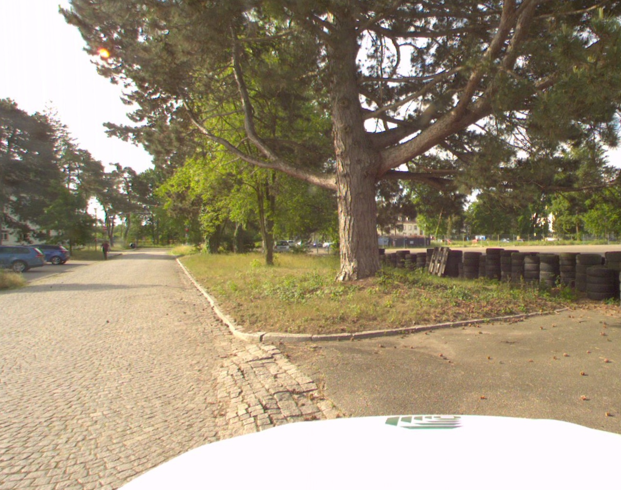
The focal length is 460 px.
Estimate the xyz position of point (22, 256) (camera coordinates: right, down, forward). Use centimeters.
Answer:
(-1522, 59, 3014)

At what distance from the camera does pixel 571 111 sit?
14.5 ft

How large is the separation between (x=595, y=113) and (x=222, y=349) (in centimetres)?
596

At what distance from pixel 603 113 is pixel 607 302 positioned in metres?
5.94

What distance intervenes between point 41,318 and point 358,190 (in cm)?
706

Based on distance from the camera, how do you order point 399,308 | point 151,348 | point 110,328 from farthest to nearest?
point 110,328 → point 399,308 → point 151,348

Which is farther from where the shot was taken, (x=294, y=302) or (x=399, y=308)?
(x=294, y=302)

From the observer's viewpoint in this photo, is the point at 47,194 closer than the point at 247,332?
No

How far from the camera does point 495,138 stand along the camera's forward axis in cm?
668

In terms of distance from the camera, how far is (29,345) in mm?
8241

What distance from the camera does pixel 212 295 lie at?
45.7 ft

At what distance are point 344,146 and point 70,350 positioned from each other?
6.63 meters

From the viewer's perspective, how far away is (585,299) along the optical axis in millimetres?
9411

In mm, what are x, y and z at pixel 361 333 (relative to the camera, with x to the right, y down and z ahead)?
(851, 1362, 7232)

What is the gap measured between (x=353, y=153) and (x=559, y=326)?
611cm

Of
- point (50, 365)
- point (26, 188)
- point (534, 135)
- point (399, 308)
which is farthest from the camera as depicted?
point (26, 188)

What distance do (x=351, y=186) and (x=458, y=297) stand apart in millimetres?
3743

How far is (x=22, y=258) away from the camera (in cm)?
3017

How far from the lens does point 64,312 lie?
1204 cm

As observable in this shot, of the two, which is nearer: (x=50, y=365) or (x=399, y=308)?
(x=50, y=365)

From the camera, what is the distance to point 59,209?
164 ft

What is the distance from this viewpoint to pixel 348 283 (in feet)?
34.5

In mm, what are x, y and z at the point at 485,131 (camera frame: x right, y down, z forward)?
(2782, -1778, 6919)
